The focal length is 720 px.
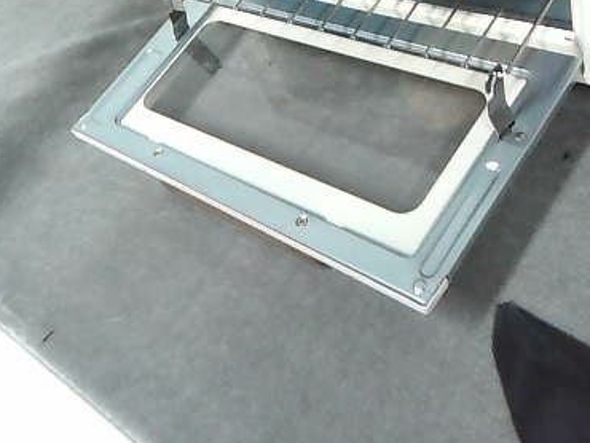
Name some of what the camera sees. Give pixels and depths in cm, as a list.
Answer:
- worktop (188,303): 44.5 cm

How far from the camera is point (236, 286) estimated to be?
44.0 cm

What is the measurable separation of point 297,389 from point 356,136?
0.550 feet

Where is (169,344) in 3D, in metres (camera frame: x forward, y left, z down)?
(0.434, 0.075, 0.074)

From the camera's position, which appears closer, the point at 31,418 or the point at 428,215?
the point at 428,215

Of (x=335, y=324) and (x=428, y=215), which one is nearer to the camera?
(x=428, y=215)

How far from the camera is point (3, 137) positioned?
58.8cm

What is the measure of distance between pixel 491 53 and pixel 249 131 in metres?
0.170

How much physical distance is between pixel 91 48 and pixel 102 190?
0.163 metres

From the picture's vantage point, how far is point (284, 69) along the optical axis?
0.522 meters

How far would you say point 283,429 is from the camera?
1.265 feet

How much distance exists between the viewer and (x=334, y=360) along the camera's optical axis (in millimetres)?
396

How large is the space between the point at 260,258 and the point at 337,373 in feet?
0.292

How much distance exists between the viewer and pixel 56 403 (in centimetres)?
43.8

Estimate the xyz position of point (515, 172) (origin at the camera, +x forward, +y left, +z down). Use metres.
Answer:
(0.380, -0.113, -0.026)

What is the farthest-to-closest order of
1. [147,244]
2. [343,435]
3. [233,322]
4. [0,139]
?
[0,139] > [147,244] > [233,322] > [343,435]

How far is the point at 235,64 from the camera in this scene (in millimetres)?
543

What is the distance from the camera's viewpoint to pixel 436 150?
1.454 ft
